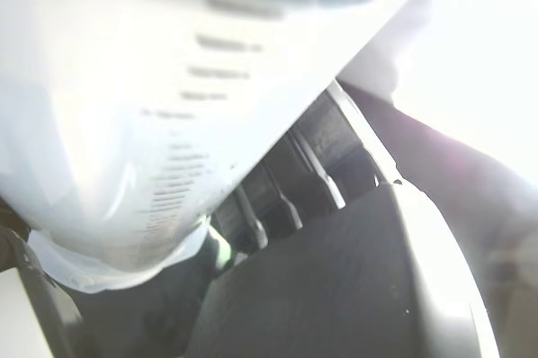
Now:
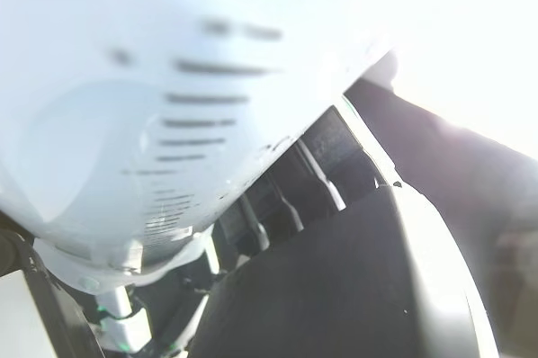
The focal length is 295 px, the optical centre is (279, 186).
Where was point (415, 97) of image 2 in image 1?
[413, 110]
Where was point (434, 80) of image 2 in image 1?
[433, 94]
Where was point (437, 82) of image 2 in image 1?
[436, 96]
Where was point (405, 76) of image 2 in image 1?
[405, 89]
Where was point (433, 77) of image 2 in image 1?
[432, 91]
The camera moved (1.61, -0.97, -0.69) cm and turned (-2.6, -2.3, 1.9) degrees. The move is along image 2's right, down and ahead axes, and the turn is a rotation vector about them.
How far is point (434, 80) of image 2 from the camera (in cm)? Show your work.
In image 1: (433, 94)
Lens distortion: small
Corrected for the turn = (433, 94) rotated by (2.6, 2.3, -1.9) degrees = (448, 71)
Disparity in x = 448 - 434 = 14 px
Pixels from centre = 448 - 279 = 169 px
Depth = (focal length * move right - pixels from centre * move ahead) / disparity = (295 * 1.61 - 169 * (-0.69)) / 14 = (474.95 - (-116.61)) / 14 = 591.56 / 14 = 42.3 cm
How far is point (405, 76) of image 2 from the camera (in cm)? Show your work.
In image 1: (405, 89)
Lens distortion: small
Corrected for the turn = (405, 89) rotated by (2.6, 2.3, -1.9) degrees = (418, 67)
Disparity in x = 418 - 405 = 13 px
Pixels from centre = 418 - 279 = 139 px
Depth = (focal length * move right - pixels from centre * move ahead) / disparity = (295 * 1.61 - 139 * (-0.69)) / 13 = (474.95 - (-95.91)) / 13 = 570.86 / 13 = 43.9 cm
